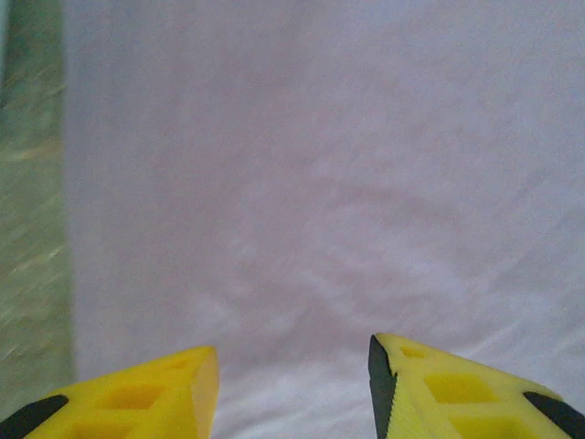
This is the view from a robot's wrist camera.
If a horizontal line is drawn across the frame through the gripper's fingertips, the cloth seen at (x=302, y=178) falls above it.
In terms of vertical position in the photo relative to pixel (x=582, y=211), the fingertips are further down.
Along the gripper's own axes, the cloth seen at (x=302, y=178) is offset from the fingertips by 0 cm right, 1 cm up and 12 cm forward.
